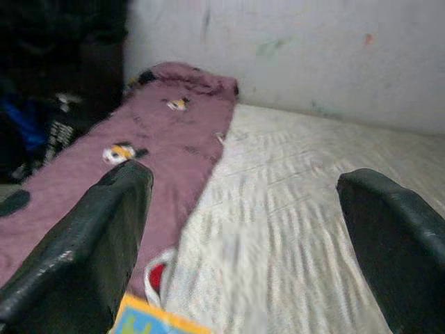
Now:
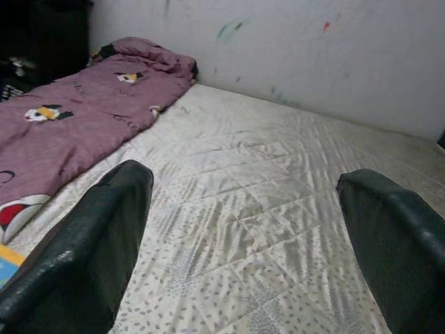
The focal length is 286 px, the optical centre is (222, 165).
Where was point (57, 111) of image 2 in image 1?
[131, 149]
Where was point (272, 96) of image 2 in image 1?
[313, 110]
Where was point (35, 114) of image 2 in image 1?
[112, 155]
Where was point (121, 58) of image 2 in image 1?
[160, 84]
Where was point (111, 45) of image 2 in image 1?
[150, 72]
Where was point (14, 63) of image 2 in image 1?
[60, 99]
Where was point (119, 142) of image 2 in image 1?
[205, 176]
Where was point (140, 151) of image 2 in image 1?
[228, 184]
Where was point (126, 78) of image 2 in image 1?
[175, 105]
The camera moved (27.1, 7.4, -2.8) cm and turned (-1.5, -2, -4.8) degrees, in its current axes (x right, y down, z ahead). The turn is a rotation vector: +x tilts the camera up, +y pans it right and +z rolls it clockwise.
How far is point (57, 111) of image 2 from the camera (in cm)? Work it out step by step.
Match in image 1: (131, 149)
Lens distortion: small
Without the rotation = (131, 149) rotated by (1.5, 2, 4.8) degrees = (144, 135)
Parallax in x = 144 - 57 = 87 px
Pixels from centre = 144 - 222 = -78 px
Depth = (focal length * move right - pixels from centre * move ahead) / parallax = (286 * 27.1 - (-78) * (-2.8)) / 87 = (7750.6 - 218.4) / 87 = 7532.2 / 87 = 86.6 cm
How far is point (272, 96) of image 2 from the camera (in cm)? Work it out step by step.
Match in image 1: (313, 110)
Lens distortion: small
Without the rotation = (313, 110) rotated by (1.5, 2, 4.8) degrees = (329, 110)
Parallax in x = 329 - 272 = 57 px
Pixels from centre = 329 - 222 = 107 px
Depth = (focal length * move right - pixels from centre * move ahead) / parallax = (286 * 27.1 - 107 * (-2.8)) / 57 = (7750.6 - (-299.6)) / 57 = 8050.2 / 57 = 141.2 cm
